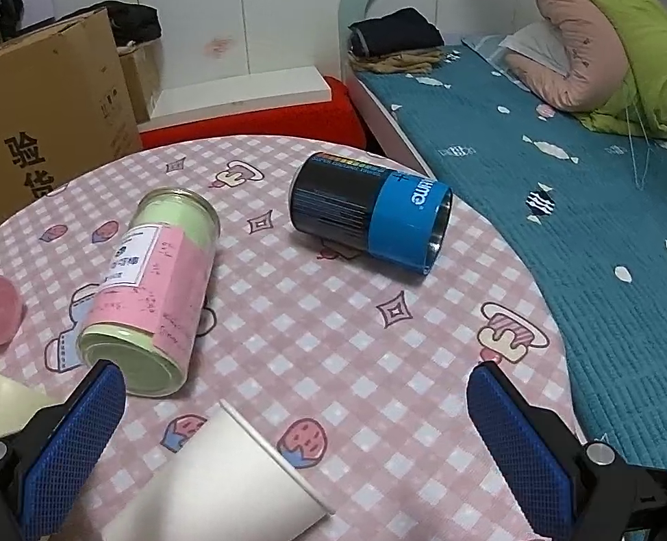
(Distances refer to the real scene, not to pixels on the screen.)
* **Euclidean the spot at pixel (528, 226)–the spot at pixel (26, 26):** 69.3 inches
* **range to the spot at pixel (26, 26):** 42.2 inches
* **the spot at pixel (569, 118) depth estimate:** 45.7 inches
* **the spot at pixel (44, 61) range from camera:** 28.1 inches
